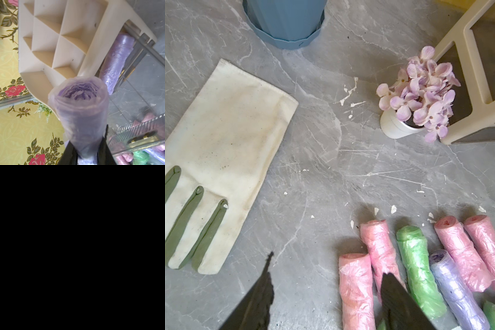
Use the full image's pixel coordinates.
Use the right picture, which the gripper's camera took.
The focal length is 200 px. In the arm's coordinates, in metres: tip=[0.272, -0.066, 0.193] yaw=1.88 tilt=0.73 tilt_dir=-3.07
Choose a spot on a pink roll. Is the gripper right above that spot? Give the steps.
Pink roll: pixel (357, 301)
Going straight down, the gripper lands at: (297, 244)
Gap right in the picture ≈ 0.072 m
Gap up in the picture ≈ -0.060 m
Picture right, in the arm's axes = (cos(yaw), sin(yaw)) = (cos(1.88), sin(1.88)) = (-0.304, 0.953)
Picture up, in the arm's axes = (-sin(yaw), cos(yaw)) = (-0.953, -0.304)
Move = gap right × picture right + gap up × picture up = 0.072 × (-0.304, 0.953) + (-0.060) × (-0.953, -0.304) = (0.035, 0.087) m
Goal = tip + move = (0.272, -0.066) + (0.035, 0.087) = (0.307, 0.021) m
Distance to move = √(0.035² + 0.087²) = 0.094 m
Lined up (within 0.02 m)? 0.094 ≥ 0.02, so no
